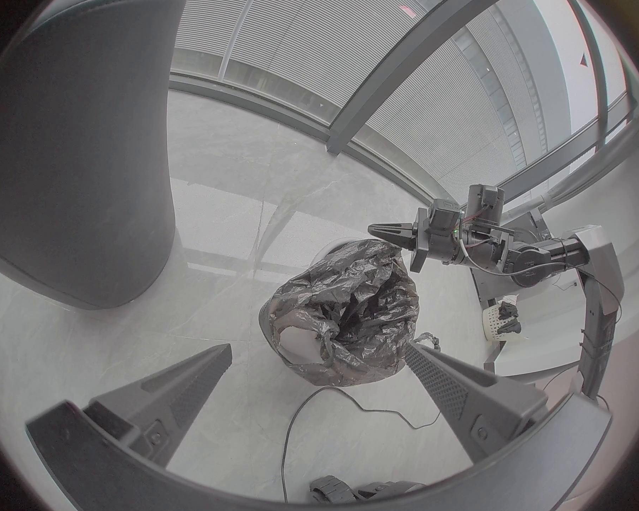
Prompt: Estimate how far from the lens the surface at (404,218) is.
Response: 40.2 in

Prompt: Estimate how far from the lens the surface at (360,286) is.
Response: 10.3 in

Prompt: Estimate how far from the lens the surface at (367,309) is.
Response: 13.3 in

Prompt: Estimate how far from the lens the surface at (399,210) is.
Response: 40.4 in

